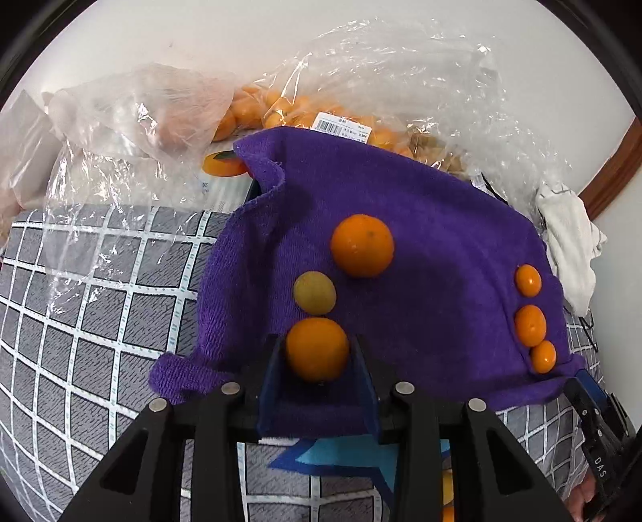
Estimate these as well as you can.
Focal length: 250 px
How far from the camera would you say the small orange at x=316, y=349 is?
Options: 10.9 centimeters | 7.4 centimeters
10.9 centimeters
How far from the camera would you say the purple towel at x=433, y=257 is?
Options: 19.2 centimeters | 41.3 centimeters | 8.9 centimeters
19.2 centimeters
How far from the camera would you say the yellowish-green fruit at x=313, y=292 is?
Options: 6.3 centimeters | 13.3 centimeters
13.3 centimeters
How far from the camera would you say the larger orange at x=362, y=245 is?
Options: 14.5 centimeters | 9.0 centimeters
14.5 centimeters
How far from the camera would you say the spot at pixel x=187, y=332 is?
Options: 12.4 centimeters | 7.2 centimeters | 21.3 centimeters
12.4 centimeters
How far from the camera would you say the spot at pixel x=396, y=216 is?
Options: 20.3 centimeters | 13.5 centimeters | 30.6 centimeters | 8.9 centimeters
20.3 centimeters
